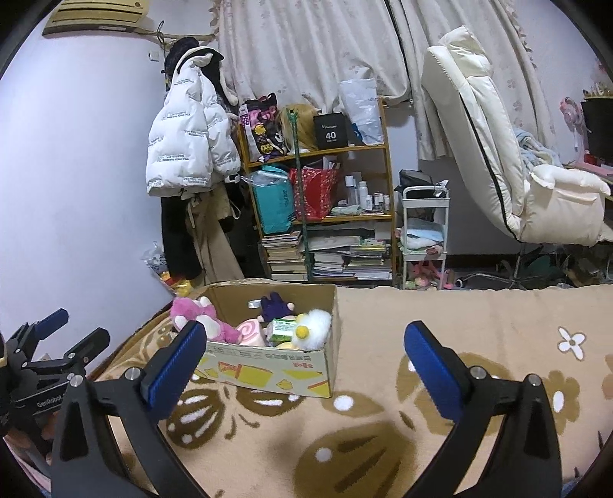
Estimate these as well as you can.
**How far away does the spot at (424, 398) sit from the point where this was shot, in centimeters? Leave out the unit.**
25.9

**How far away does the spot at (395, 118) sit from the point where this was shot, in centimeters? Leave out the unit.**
106.0

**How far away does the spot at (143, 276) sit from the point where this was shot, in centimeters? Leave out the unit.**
111.7

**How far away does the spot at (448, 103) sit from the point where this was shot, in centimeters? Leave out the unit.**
61.5

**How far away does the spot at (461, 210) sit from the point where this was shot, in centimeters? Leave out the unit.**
113.7

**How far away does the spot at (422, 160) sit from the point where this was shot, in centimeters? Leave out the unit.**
110.3

